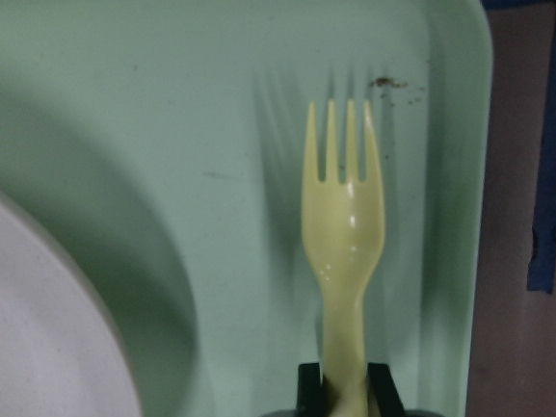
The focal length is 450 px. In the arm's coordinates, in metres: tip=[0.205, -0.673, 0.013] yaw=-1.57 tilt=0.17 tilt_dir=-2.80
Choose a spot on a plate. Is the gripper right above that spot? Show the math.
Plate: pixel (69, 403)
Where the gripper would land: (344, 395)
Offset right in the image ≈ -0.102 m
Offset up in the image ≈ -0.004 m
Image right, in the arm's axes = (cos(yaw), sin(yaw)) = (cos(-1.57), sin(-1.57)) = (0.001, -1.000)
Image up, in the arm's axes = (-sin(yaw), cos(yaw)) = (1.000, 0.001)
Move = offset right * image right + offset up * image up = -0.102 * (0.001, -1.000) + (-0.004) * (1.000, 0.001) = (-0.004, 0.102) m
Goal = tip + move = (0.205, -0.673) + (-0.004, 0.102) = (0.201, -0.571) m
Distance to move = sqrt((-0.004)^2 + 0.102^2) = 0.102 m
Lined up (within 0.02 m)? 0.102 >= 0.02, so no
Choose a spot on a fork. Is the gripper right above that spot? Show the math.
Fork: pixel (343, 216)
Where the gripper would land: (344, 395)
Offset right in the image ≈ 0.000 m
Offset up in the image ≈ 0.066 m
Image right, in the arm's axes = (cos(yaw), sin(yaw)) = (cos(-1.57), sin(-1.57)) = (0.001, -1.000)
Image up, in the arm's axes = (-sin(yaw), cos(yaw)) = (1.000, 0.001)
Move = offset right * image right + offset up * image up = 0.000 * (0.001, -1.000) + 0.066 * (1.000, 0.001) = (0.066, 0.000) m
Goal = tip + move = (0.205, -0.673) + (0.066, 0.000) = (0.271, -0.673) m
Distance to move = sqrt(0.066^2 + 0.000^2) = 0.066 m
Lined up (within 0.02 m)? 0.066 >= 0.02, so no
